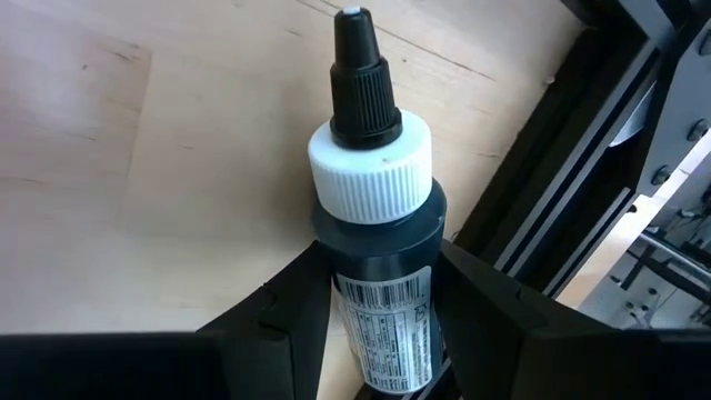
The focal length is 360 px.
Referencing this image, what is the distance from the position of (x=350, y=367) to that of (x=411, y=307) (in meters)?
0.09

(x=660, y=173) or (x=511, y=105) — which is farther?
(x=660, y=173)

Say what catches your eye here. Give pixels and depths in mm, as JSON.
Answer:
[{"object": "dark bottle", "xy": [377, 279], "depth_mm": 84}, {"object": "black frame rail", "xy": [567, 167], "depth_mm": 123}, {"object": "table", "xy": [146, 167], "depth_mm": 81}]

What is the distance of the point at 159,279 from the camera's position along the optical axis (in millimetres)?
98

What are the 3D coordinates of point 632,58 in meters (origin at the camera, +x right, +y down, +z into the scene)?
(0.085, -0.043, 0.109)

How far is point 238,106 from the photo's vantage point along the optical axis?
83 millimetres

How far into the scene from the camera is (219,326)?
6.0cm

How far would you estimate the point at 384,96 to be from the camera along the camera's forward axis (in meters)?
0.07

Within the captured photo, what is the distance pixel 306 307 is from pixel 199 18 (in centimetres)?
6.0

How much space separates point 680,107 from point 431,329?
12.2 cm

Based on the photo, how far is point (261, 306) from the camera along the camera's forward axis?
0.07 meters

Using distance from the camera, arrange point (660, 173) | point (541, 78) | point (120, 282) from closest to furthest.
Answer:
point (120, 282)
point (541, 78)
point (660, 173)

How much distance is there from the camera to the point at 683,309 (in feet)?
6.53

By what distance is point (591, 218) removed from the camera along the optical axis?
0.16m

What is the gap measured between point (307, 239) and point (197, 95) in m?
0.05

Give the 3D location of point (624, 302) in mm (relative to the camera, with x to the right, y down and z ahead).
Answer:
(1569, 611, 2074)

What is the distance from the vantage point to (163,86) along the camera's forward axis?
0.244 ft

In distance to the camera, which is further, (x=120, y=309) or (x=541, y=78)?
(x=541, y=78)
